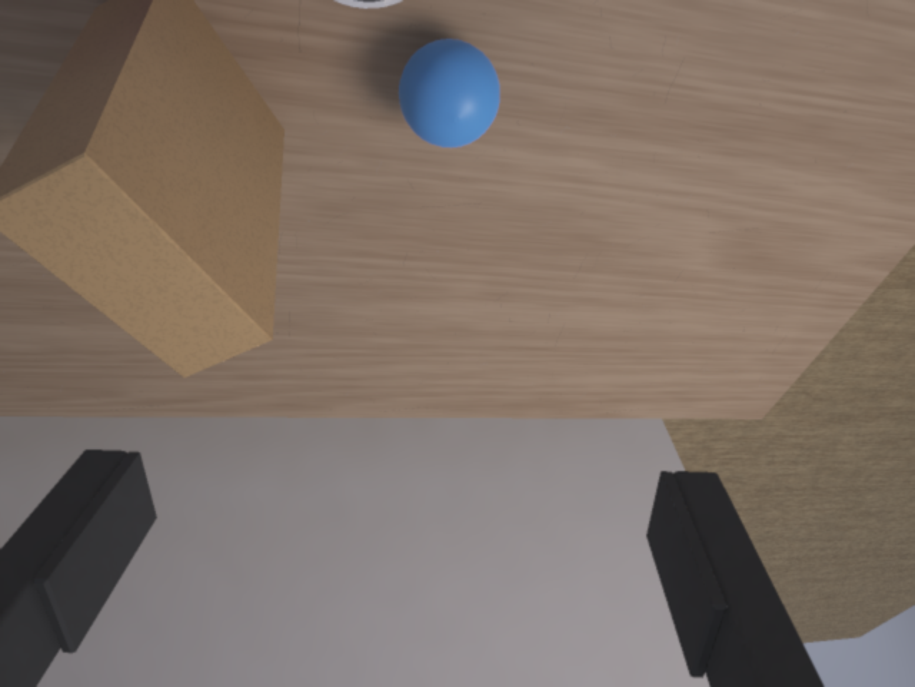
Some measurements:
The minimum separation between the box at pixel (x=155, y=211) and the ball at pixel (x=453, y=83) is 2.9 in.
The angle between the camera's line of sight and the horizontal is 42°.
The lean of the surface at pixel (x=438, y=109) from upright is 67°.
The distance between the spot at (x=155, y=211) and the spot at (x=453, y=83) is 6.9 in.
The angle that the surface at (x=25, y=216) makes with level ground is 0°.
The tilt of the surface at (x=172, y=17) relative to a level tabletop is 90°.
